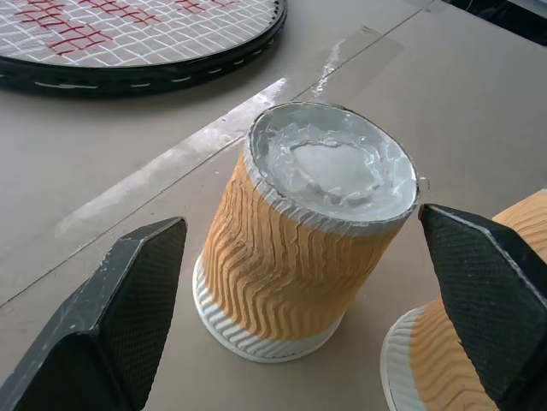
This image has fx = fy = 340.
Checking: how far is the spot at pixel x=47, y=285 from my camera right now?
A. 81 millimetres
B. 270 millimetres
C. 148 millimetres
C. 148 millimetres
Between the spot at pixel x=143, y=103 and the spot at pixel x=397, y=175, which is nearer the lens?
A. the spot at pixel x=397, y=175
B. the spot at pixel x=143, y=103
A. the spot at pixel x=397, y=175
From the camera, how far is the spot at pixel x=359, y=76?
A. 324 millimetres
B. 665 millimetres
A. 324 millimetres
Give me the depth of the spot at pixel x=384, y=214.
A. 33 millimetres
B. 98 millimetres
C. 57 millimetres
B. 98 millimetres
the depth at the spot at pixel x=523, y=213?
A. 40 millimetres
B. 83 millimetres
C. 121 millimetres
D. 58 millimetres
C. 121 millimetres
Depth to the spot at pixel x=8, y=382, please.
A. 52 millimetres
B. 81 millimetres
A. 52 millimetres
